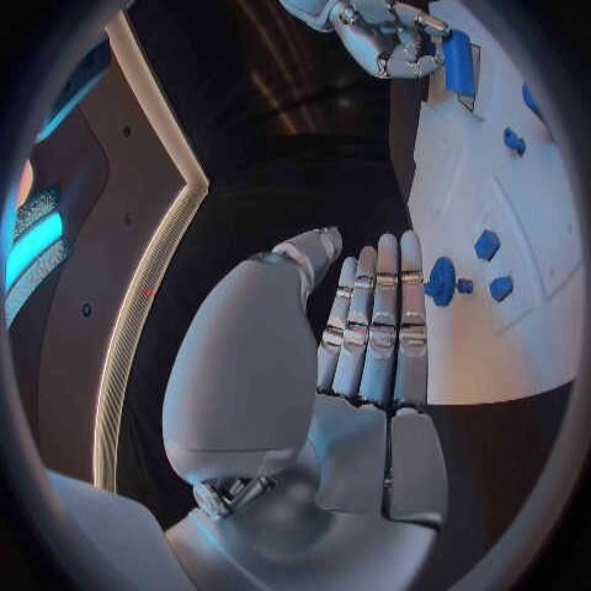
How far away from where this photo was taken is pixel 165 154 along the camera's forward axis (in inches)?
43.90

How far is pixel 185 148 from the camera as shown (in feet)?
4.193

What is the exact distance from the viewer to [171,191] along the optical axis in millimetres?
1273

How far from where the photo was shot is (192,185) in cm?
144.0

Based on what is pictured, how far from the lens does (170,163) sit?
3.898 feet

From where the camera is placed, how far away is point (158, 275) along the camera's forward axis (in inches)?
50.12

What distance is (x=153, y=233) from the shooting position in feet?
3.917

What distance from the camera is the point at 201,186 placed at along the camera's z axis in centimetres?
152.0

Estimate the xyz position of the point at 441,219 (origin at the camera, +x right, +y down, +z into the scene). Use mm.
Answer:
(230, -97, 194)

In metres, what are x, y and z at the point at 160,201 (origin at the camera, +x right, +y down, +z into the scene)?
(-1.322, -0.736, 1.198)

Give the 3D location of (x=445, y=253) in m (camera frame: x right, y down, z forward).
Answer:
(0.226, -0.052, 0.190)

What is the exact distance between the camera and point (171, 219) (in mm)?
1319
